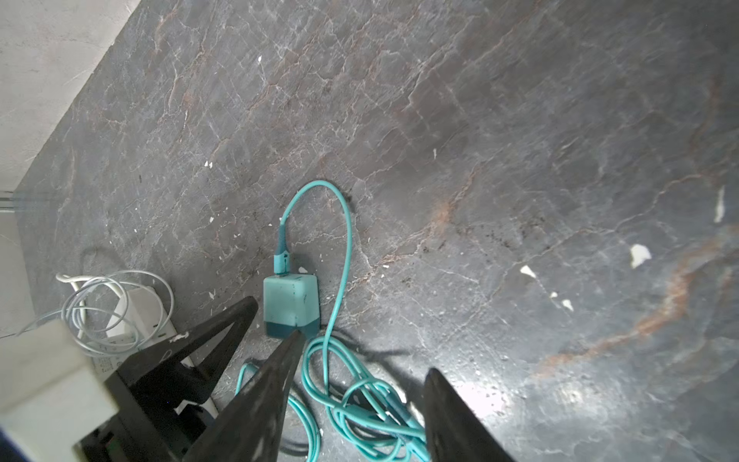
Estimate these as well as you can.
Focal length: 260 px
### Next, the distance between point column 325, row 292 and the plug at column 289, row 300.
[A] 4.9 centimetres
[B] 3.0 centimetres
B

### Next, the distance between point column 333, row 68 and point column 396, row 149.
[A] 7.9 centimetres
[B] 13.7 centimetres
A

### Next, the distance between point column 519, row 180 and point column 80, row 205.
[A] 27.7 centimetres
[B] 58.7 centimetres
B

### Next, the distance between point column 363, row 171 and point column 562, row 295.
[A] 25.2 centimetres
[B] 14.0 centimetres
B

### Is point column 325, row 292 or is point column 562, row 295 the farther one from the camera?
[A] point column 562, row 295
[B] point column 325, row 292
B

